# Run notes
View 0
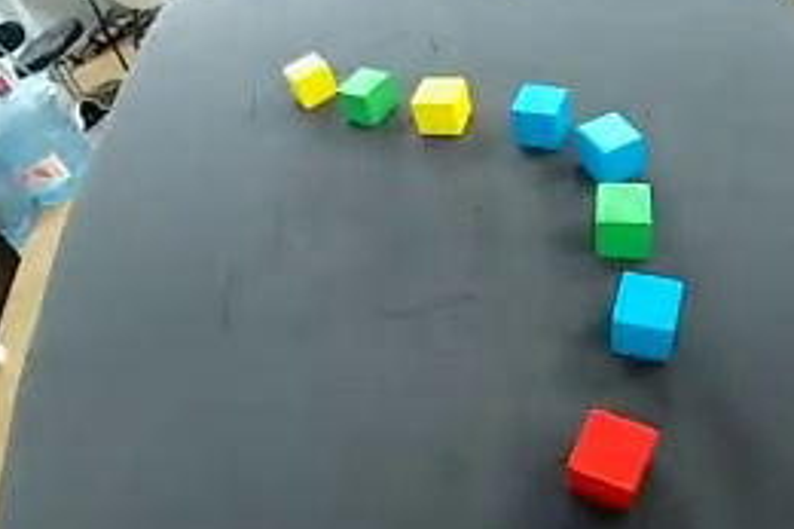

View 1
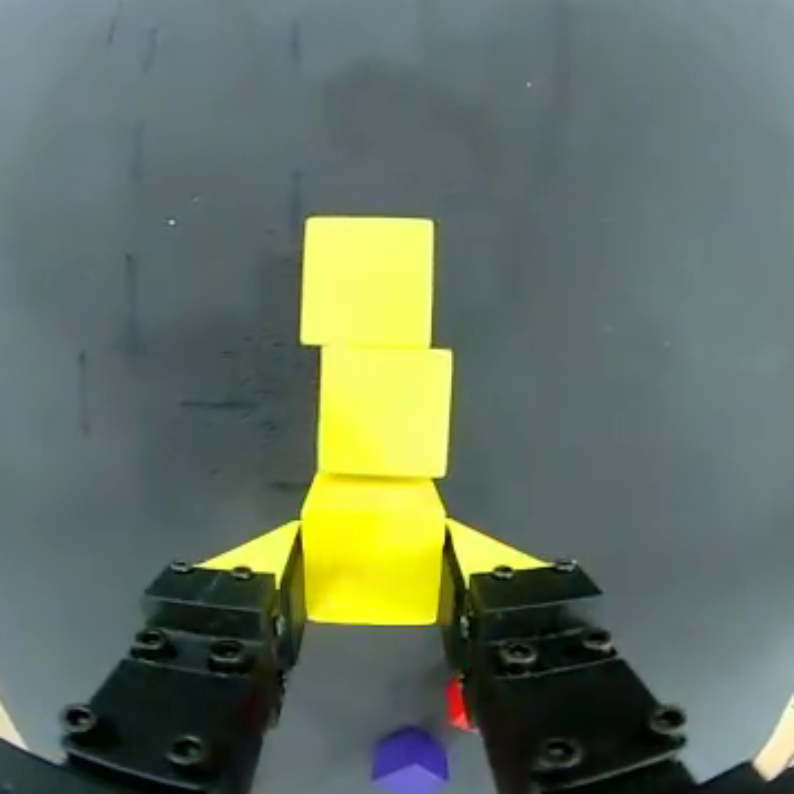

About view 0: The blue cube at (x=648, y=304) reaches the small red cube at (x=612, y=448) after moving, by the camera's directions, 0.026 m left, 0.064 m down and 0.033 m back.
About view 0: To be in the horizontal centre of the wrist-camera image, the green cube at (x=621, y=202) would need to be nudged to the left.
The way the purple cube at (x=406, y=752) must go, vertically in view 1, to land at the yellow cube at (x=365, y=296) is up.
